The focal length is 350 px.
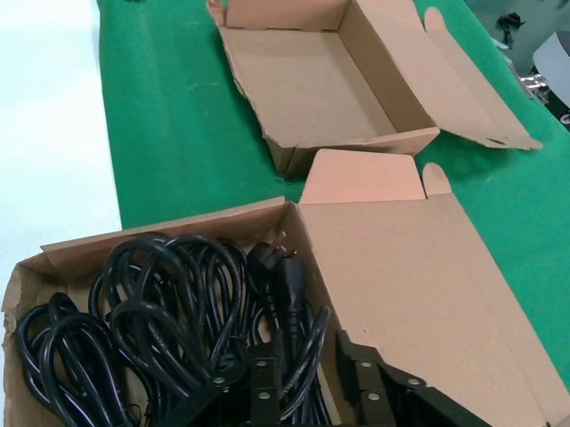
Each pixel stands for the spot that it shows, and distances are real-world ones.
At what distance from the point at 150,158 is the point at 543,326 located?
43.7cm

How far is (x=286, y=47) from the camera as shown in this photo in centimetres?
46.8

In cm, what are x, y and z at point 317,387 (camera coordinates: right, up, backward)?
(2.3, -12.7, -25.6)

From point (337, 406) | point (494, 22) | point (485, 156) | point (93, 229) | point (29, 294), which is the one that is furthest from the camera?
point (494, 22)

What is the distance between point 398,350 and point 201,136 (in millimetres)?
272

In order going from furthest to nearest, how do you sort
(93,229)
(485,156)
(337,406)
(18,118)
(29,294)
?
(485,156), (18,118), (93,229), (337,406), (29,294)

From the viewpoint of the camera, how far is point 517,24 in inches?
95.78

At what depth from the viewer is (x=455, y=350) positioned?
29.4cm

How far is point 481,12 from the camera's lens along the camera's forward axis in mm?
2408

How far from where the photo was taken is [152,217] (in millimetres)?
309

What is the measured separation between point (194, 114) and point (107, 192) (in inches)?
4.89

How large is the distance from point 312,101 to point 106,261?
0.30 meters

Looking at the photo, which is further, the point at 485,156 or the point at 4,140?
the point at 485,156

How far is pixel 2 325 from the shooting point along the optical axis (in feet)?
0.75

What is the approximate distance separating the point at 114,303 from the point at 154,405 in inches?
2.84

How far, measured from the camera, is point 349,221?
311mm

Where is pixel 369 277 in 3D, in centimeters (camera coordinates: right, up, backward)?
(6.8, -5.2, -28.9)

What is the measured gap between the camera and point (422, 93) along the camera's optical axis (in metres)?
0.42

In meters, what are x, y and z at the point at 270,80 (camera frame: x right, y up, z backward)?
(-0.020, 0.166, -0.428)

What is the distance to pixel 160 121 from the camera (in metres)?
0.36

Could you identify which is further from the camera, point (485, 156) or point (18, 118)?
point (485, 156)

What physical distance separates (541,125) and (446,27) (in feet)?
0.78

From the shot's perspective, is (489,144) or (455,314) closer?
(455,314)
